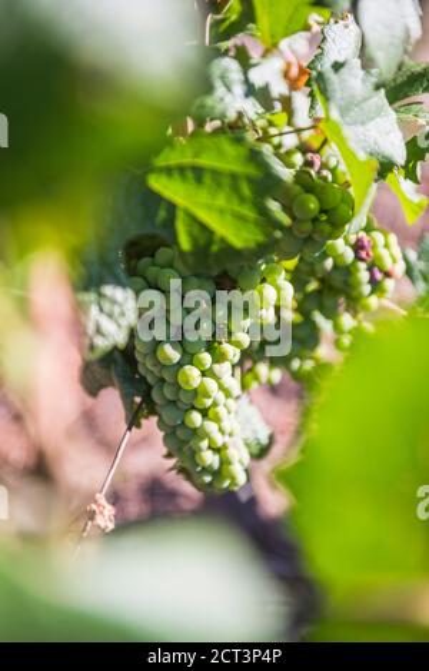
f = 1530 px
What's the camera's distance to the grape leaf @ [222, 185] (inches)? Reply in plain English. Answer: The grape leaf @ [222, 185] appears at a camera distance of 33.9 inches.
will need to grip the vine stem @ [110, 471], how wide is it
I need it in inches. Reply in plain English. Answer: Edge to edge, the vine stem @ [110, 471] spans 0.2 inches.
